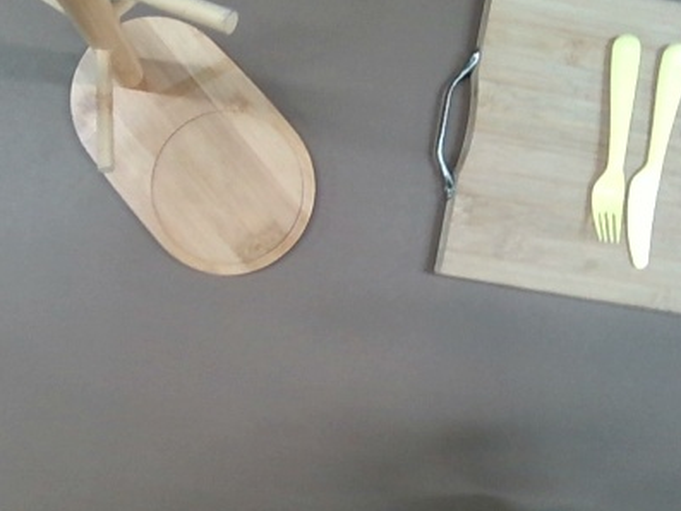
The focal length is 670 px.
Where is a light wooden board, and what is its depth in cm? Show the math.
Location: (520, 230)
Endpoints: (613, 301), (667, 2)
Span in pixels = sqrt((667 - 613)^2 + (301 - 2)^2) = 304 px
Real span: about 23.6 cm
Distance = focal length * real span / span in pixels = 670 * 23.6 / 304 = 52.0 cm
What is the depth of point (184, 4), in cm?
27.7
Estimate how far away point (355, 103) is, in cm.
52.9
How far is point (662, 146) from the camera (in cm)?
52.4
